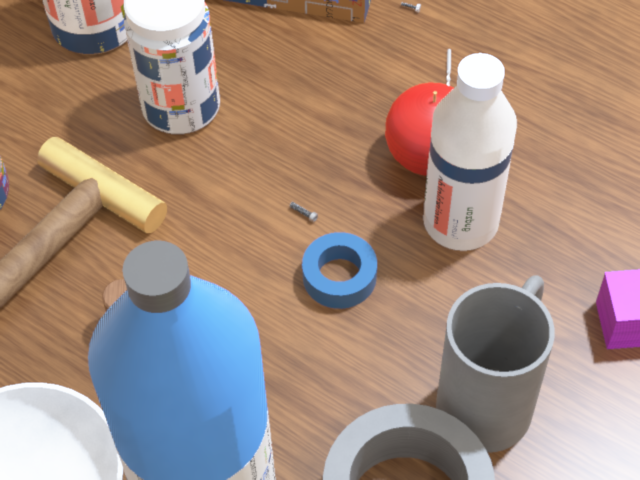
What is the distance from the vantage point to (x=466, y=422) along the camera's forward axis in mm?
835

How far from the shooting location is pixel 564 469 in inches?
33.68

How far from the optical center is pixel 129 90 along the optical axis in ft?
3.44

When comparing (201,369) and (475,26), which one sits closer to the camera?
(201,369)

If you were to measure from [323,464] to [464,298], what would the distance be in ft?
0.52

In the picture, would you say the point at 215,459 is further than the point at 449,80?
No

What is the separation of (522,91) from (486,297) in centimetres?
28.3

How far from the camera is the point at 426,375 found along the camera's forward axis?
2.943 ft

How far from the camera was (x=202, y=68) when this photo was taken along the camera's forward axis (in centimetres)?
96.8

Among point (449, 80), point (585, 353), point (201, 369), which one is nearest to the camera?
point (201, 369)

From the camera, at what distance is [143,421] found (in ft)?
2.04

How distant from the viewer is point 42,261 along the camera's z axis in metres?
0.94

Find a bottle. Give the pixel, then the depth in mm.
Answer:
(469, 157), 861 mm

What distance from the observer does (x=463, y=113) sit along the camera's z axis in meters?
0.84

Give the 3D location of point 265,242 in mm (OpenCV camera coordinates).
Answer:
(-42, 2, 962)

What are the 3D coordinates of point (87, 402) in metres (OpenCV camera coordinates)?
(-0.155, 0.109, 0.845)

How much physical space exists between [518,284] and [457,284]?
0.148 ft

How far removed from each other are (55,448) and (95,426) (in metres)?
0.04
